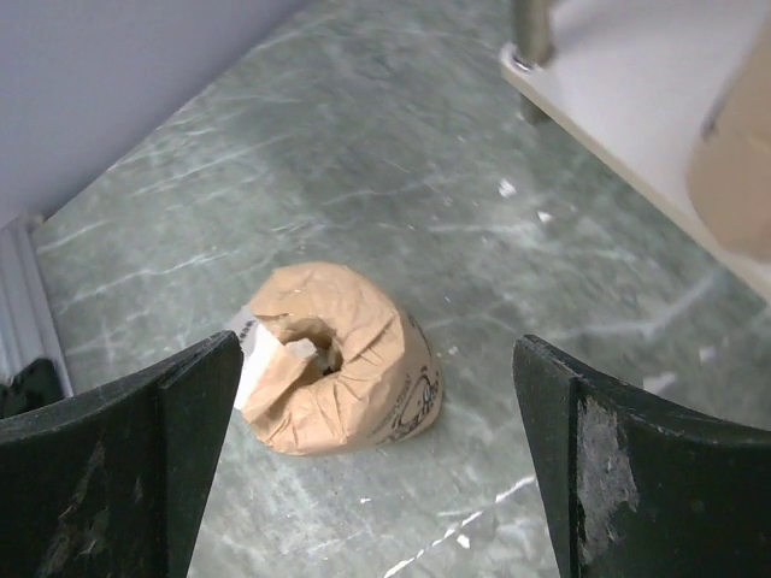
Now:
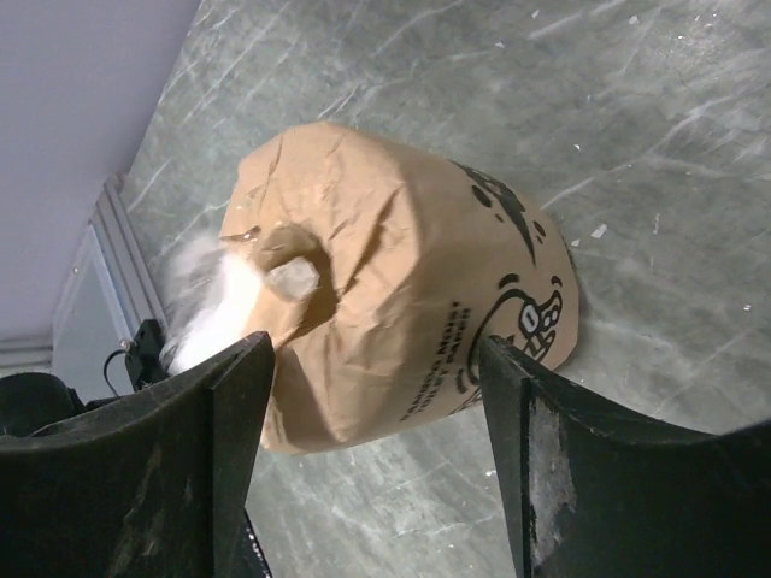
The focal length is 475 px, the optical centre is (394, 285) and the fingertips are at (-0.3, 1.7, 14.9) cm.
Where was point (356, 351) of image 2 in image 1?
[366, 393]
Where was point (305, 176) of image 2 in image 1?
[333, 294]
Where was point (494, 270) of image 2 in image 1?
[420, 362]
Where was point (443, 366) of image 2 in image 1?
[395, 409]
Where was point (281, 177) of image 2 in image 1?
[312, 290]
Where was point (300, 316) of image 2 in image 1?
[301, 372]
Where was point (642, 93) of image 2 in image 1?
[484, 279]
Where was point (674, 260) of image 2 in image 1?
[489, 373]
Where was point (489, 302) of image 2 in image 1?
[416, 379]
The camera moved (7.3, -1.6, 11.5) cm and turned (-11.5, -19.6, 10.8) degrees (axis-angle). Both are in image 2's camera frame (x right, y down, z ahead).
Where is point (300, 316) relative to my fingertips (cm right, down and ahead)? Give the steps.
In image 1: (301, 372)
Lens distortion: small
With the camera's turn undone = (301, 372) rotated by (11.5, 19.6, -10.8) degrees = (474, 275)
Disparity in x = 474 - 300 = 174 px
Pixels from centre = 474 - 394 = 80 px
Depth = (focal length * move right - pixels from centre * move ahead) / disparity = (475 * 7.3 - 80 * 11.5) / 174 = (3467.5 - 920) / 174 = 2547.5 / 174 = 14.6 cm
Right of the camera = (x - centre x) * depth / focal length = (300 - 394) * 14.6 / 475 = -2.9 cm
Down from the camera = (y - centre y) * depth / focal length = (316 - 285) * 14.6 / 475 = 1.0 cm
From the fingertips = (right, down, depth) - fingertips = (-2.9, 1.0, 14.6) - (-0.3, 1.7, 14.9) = (-2.6, -0.7, -0.3) cm
Would the fingertips close on that exact spot? maybe
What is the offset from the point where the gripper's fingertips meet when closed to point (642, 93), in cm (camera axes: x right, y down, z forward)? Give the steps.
In image 1: (484, 279)
Lens distortion: too large to triangulate
Depth ~ 19.5 cm
Right of the camera ~ 10.3 cm
Down from the camera ~ -8.0 cm
From the fingertips = (right, down, depth) - fingertips = (10.3, -8.0, 19.5) - (-0.3, 1.7, 14.9) = (10.6, -9.7, 4.6) cm
Would the fingertips close on that exact spot? no
